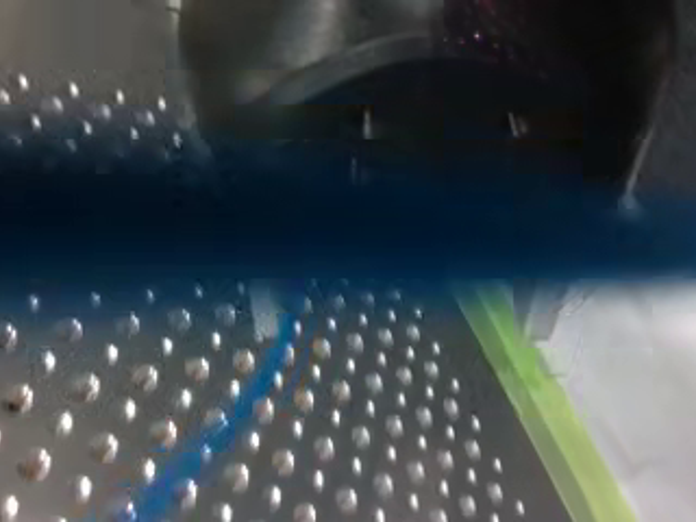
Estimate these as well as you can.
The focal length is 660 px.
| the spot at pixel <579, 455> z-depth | 13.8 in |
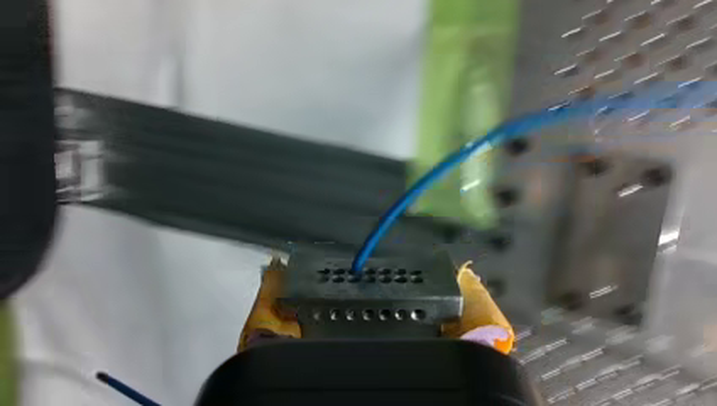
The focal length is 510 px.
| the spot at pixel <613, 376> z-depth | 11.8 in |
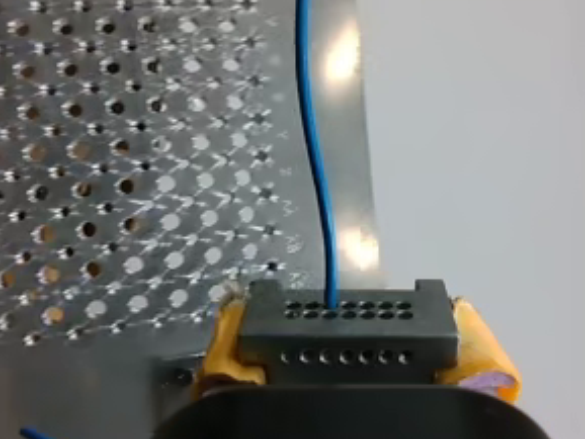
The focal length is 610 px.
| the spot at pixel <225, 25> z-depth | 12.9 in |
